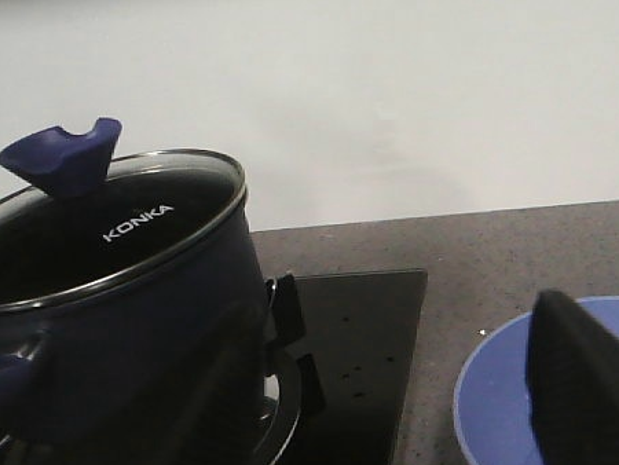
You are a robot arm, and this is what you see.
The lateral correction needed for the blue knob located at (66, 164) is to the left.
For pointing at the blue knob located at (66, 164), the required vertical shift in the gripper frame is down.
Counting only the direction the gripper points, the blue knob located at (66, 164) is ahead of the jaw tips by 22.0 centimeters.
